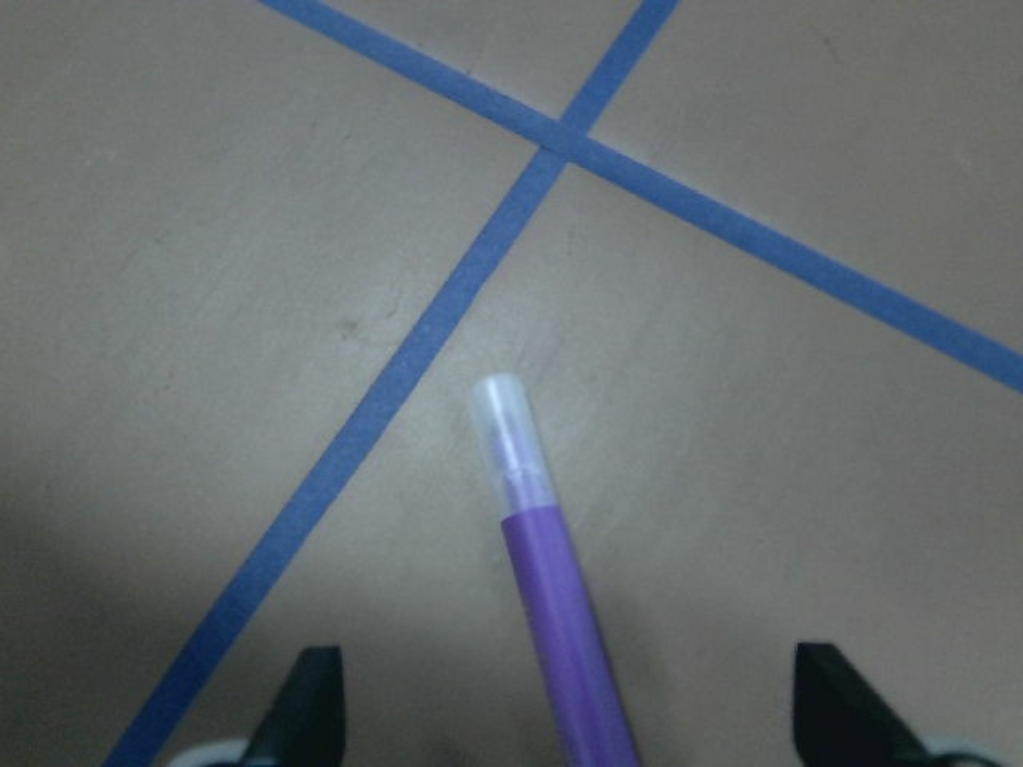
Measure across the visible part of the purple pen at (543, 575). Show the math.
Actual span ≈ 1.6 cm
Edges: (518, 583), (579, 565)
Span in the image = √((579 − 518)² + (583 − 565)²) = 64 px
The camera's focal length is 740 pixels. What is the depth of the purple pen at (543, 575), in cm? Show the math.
Depth = focal length × actual span / span in the image = 740 × 1.6 / 64 = 18.5 cm
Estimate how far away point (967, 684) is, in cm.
17.1
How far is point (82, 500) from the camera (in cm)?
19.8
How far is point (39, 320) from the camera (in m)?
0.215
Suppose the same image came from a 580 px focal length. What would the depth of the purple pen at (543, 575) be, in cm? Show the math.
Depth = focal length × actual span / span in the image = 580 × 1.6 / 64 = 14.5 cm
